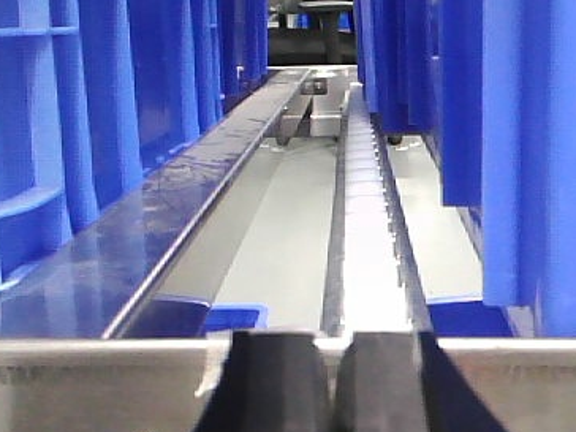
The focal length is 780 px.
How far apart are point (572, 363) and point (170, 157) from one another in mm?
339

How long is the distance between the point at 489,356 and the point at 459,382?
99mm

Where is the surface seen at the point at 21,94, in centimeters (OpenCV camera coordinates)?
(-9.0, -4.1, 26.9)

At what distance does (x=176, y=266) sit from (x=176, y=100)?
0.677ft

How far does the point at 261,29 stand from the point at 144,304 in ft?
2.495

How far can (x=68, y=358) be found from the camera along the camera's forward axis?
197 millimetres

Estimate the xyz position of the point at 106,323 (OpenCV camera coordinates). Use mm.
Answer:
(-51, 30, 229)

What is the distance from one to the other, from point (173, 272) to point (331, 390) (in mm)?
209

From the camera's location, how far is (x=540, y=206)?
0.660 feet

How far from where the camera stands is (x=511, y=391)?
0.627 ft

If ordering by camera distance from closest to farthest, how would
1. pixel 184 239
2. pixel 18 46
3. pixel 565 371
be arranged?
pixel 565 371 → pixel 18 46 → pixel 184 239

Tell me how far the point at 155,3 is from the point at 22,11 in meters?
0.177

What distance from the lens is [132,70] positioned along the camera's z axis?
372 millimetres

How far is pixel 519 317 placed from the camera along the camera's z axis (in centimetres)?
22.6

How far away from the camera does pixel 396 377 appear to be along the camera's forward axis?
9.9 centimetres

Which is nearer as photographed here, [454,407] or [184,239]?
[454,407]

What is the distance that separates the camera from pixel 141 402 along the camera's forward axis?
0.636 ft

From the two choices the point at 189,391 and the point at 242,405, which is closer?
the point at 242,405

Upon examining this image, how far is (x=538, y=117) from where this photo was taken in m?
0.199

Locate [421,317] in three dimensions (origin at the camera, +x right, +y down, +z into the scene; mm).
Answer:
(44, 33, 259)

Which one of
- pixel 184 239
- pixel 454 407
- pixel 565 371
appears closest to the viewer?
pixel 454 407

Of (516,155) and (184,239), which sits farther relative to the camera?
(184,239)

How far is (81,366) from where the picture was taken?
0.196 meters
